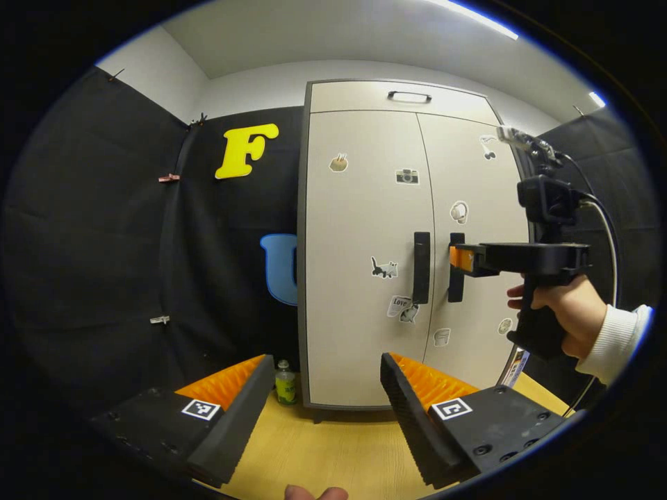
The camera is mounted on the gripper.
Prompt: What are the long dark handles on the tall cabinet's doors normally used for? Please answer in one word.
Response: Opening

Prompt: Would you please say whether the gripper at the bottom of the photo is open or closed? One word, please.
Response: Open

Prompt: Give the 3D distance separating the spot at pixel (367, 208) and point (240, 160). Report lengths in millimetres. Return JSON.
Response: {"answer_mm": 732}

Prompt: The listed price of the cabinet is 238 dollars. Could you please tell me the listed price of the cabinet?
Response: 238 dollars

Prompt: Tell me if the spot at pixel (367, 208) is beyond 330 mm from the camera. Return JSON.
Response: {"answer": true}

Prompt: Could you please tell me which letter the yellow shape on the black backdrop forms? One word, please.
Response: F

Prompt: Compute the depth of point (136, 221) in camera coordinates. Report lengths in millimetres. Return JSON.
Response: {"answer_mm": 612}

